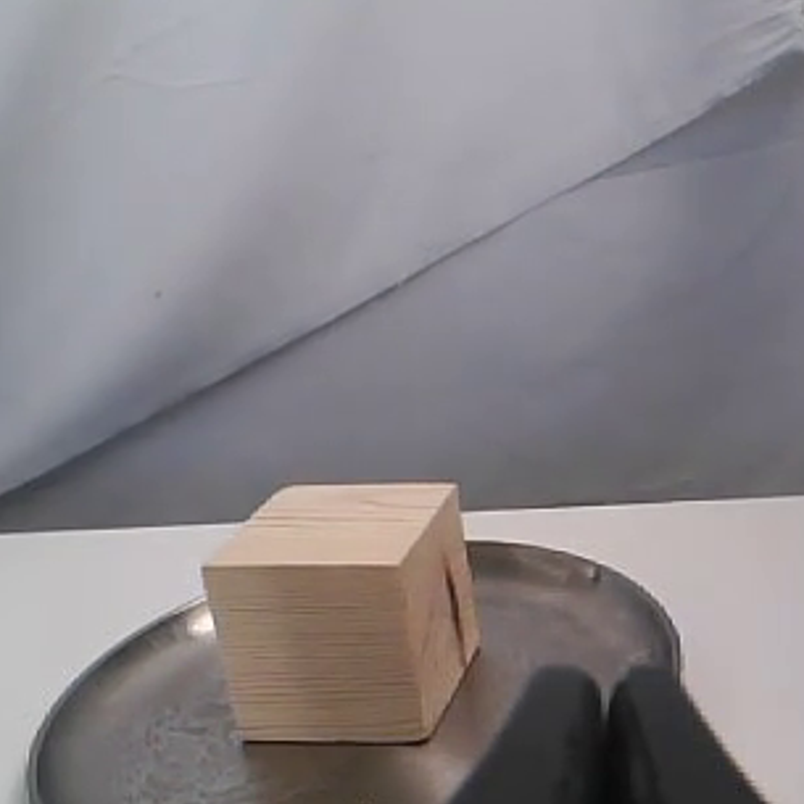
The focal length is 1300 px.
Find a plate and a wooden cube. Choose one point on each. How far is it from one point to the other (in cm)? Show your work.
Plate: pixel (141, 768), depth ≈ 51.2 cm
Wooden cube: pixel (344, 612), depth ≈ 49.1 cm
Offset in the image plane ≈ 10.4 cm
Depth offset = 51.2 - 49.1 = 2.1 cm
Straight-line distance = sqrt(offset in the image plane^2 + depth offset^2) = sqrt(10.4^2 + 2.1^2) = 10.6 cm
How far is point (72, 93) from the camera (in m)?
0.883
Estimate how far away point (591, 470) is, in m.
0.988
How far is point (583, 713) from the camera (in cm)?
10.5
